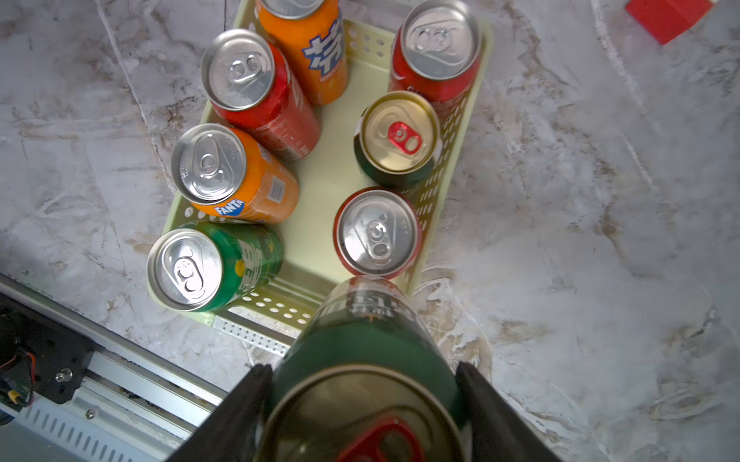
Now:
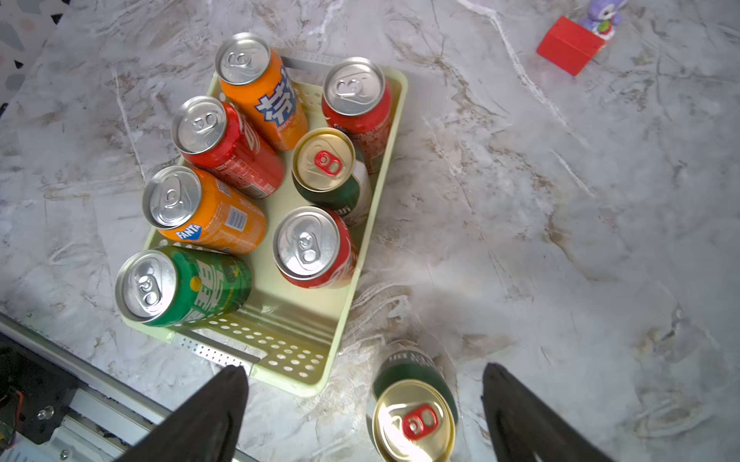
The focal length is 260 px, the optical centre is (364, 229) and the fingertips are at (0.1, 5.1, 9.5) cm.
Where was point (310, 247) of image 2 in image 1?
[382, 239]
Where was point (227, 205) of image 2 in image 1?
[270, 174]
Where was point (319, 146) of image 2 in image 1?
[393, 114]
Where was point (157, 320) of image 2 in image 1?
[200, 308]
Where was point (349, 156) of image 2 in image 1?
[431, 132]
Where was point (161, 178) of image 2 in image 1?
[191, 138]
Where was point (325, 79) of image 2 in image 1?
[403, 24]
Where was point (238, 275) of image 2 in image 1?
[273, 250]
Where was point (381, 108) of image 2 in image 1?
[469, 72]
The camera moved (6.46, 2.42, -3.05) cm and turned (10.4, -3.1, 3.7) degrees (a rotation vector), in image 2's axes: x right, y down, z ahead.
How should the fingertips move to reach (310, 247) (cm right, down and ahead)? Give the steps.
Same point in image 1: (382, 239)
Lens distortion: small
With the camera's turn undone = (382, 239) rotated by (-10.4, 3.1, -3.7) degrees = (399, 286)
Shift in x = 399 - 310 = 89 px
Pixels from centre = 399 - 364 = 35 px
Depth = (focal length · move right - pixels from centre · move ahead) / shift = (260 · 6.46 - 35 · (-3.05)) / 89 = (1679.6 - (-106.75)) / 89 = 1786.35 / 89 = 20.1 cm
Right of the camera = (x - centre x) · depth / focal length = (310 - 364) · 20.1 / 260 = -4.2 cm
Down from the camera = (y - centre y) · depth / focal length = (247 - 229) · 20.1 / 260 = 1.4 cm
Offset = (right, down, depth) - fingertips = (-4.2, 1.4, 20.1) - (0.1, 5.1, 9.5) = (-4.3, -3.7, 10.6) cm
Would closing now pinch that exact spot? no
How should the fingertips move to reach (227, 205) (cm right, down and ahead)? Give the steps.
Same point in image 1: (270, 174)
Lens distortion: small
With the camera's turn undone = (270, 174) rotated by (-10.4, 3.1, -3.7) degrees = (286, 228)
Shift in x = 286 - 227 = 59 px
Pixels from centre = 286 - 364 = -78 px
Depth = (focal length · move right - pixels from centre · move ahead) / shift = (260 · 6.46 - (-78) · (-3.05)) / 59 = (1679.6 - 237.9) / 59 = 1441.7 / 59 = 24.4 cm
Right of the camera = (x - centre x) · depth / focal length = (227 - 364) · 24.4 / 260 = -12.9 cm
Down from the camera = (y - centre y) · depth / focal length = (205 - 229) · 24.4 / 260 = -2.3 cm
Offset = (right, down, depth) - fingertips = (-12.9, -2.3, 24.4) - (0.1, 5.1, 9.5) = (-13.0, -7.4, 14.9) cm
Would closing now pinch that exact spot? no
